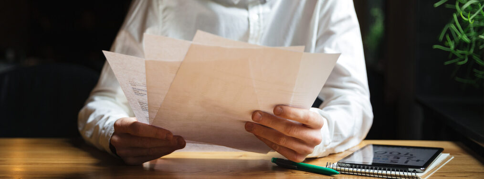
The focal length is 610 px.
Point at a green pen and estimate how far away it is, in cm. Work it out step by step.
Position in the image: (304, 167)
Opposite edges: (271, 160), (339, 173)
Apparent span = sqrt((339 - 271)**2 + (173 - 160)**2) = 69 px
Actual span ~ 12.3 cm
Depth = focal length * actual span / apparent span = 610 * 12.3 / 69 = 108.7 cm
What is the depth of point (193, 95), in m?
0.983
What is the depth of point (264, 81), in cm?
95.9
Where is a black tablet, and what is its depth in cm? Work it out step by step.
Position in the image: (392, 157)
Opposite edges: (338, 162), (441, 151)
Apparent span = sqrt((441 - 338)**2 + (162 - 151)**2) = 104 px
Actual span ~ 18.9 cm
Depth = focal length * actual span / apparent span = 610 * 18.9 / 104 = 110.9 cm
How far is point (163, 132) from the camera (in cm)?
106.6
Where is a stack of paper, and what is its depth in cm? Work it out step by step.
Position in the image: (215, 84)
Opposite edges: (121, 86), (324, 81)
Apparent span = sqrt((324 - 121)**2 + (86 - 81)**2) = 203 px
Actual span ~ 32.2 cm
Depth = focal length * actual span / apparent span = 610 * 32.2 / 203 = 96.8 cm
